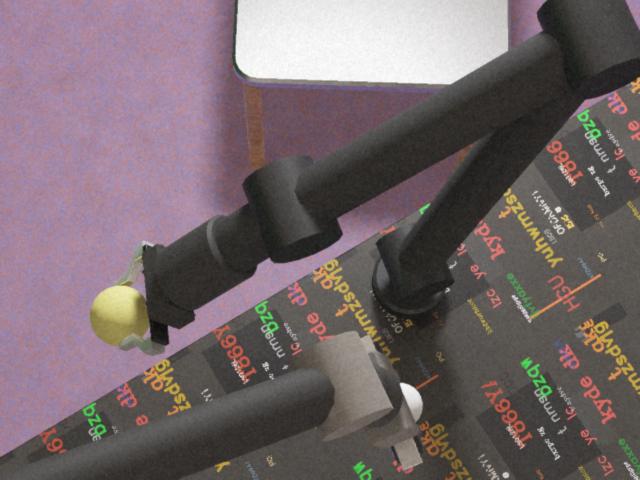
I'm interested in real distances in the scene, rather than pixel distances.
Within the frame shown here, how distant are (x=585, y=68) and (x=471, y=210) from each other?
324 millimetres

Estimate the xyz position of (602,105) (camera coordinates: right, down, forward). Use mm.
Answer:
(343, -163, 1752)

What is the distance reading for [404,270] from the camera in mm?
1563

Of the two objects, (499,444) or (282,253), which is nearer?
(282,253)

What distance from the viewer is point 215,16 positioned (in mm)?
2782

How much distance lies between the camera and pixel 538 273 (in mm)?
1692

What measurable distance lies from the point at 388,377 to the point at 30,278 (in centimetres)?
162.3

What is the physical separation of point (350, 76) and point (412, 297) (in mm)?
746

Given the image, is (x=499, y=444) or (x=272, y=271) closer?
(x=499, y=444)

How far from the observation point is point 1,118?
2.716 metres

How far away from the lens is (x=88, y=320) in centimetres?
261.1

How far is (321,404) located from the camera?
3.327 ft

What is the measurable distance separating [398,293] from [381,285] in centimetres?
7.6

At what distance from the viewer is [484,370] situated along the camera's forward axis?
1659 millimetres

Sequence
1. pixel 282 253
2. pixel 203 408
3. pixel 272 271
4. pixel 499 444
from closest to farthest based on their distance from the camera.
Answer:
pixel 203 408
pixel 282 253
pixel 499 444
pixel 272 271

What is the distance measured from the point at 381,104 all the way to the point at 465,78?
160.2 centimetres

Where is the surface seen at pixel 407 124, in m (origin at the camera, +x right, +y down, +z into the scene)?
(0.070, -0.093, 1.155)

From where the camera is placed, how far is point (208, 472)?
5.320ft

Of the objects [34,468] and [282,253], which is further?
[282,253]

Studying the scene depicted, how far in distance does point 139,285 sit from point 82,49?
0.482m

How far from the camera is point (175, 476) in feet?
3.133

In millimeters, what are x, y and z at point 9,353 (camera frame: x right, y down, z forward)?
(-558, 204, 2592)

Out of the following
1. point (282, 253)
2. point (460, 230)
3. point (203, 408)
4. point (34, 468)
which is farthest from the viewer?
point (460, 230)
